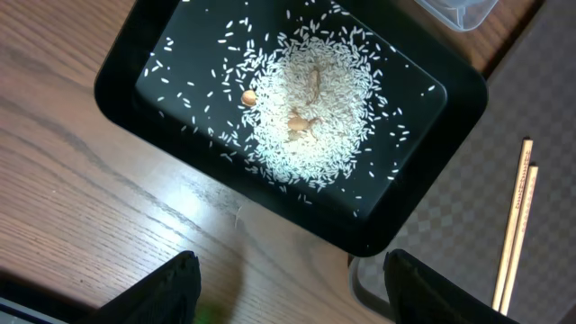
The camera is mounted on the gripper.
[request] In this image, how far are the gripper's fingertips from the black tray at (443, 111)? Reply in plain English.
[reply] Around 9.9 inches, I'd say.
